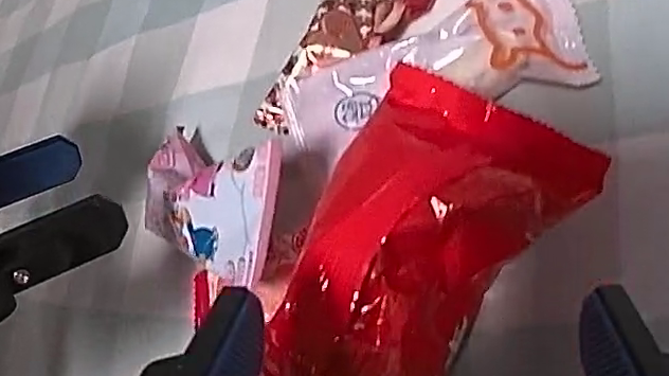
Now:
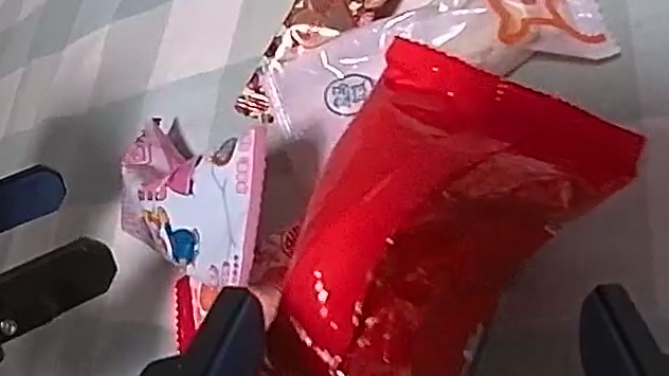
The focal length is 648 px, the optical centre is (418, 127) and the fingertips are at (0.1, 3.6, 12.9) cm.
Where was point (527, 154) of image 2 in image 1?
[509, 168]
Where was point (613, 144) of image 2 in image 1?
[585, 162]
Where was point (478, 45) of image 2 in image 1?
[473, 70]
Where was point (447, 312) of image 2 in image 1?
[434, 305]
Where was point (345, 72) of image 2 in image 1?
[354, 90]
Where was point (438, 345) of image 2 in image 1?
[426, 334]
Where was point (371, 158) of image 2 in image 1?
[371, 169]
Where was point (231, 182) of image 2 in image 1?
[248, 187]
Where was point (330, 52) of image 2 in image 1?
[341, 72]
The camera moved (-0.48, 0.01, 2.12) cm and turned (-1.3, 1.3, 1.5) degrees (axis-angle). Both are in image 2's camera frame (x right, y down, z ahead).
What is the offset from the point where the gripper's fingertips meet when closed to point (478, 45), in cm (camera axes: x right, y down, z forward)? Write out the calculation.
Match in image 1: (473, 70)
Lens distortion: too large to triangulate
Depth ≈ 17.9 cm
Right of the camera = (x − centre x) × depth ÷ focal length = (478 − 418) × 17.9 ÷ 648 = 1.7 cm
Down from the camera = (y − centre y) × depth ÷ focal length = (45 − 127) × 17.9 ÷ 648 = -2.3 cm
From the fingertips = (right, down, depth) − fingertips = (1.7, -2.3, 17.9) − (0.1, 3.6, 12.9) = (1.6, -5.9, 5.0) cm
Between the fingers? no
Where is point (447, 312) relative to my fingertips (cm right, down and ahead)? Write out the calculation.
Match in image 1: (434, 305)
Lens distortion: small
Corrected for the turn = (434, 305) rotated by (1.3, -1.3, -1.5) degrees = (424, 289)
Disparity in x = 424 − 447 = -23 px
Pixels from centre = 424 − 418 = 6 px
Depth = (focal length × move right − pixels from centre × move ahead) ÷ disparity = (648 × (-0.48) − 6 × 2.12) ÷ (-23) = (-311.04 − 12.72) ÷ (-23) = -323.76 ÷ (-23) = 14.1 cm
Right of the camera = (x − centre x) × depth ÷ focal length = (447 − 418) × 14.1 ÷ 648 = 0.6 cm
Down from the camera = (y − centre y) × depth ÷ focal length = (312 − 127) × 14.1 ÷ 648 = 4.0 cm
From the fingertips = (right, down, depth) − fingertips = (0.6, 4.0, 14.1) − (0.1, 3.6, 12.9) = (0.5, 0.4, 1.2) cm
Between the fingers? maybe
